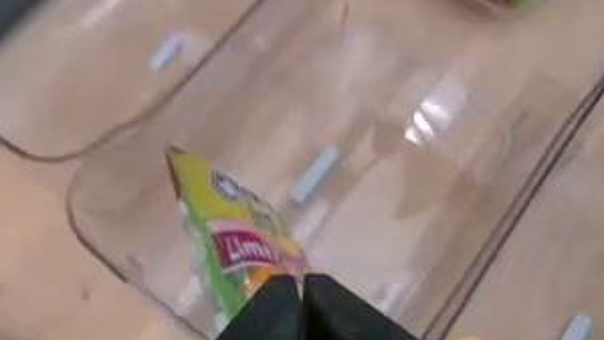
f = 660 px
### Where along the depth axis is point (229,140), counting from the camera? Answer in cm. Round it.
41

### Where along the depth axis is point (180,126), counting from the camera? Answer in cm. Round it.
42

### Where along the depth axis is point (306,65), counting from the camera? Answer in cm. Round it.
44

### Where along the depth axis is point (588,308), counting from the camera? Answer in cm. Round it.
39

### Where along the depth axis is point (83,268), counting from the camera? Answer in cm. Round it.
37

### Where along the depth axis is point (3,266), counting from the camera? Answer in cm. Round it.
37

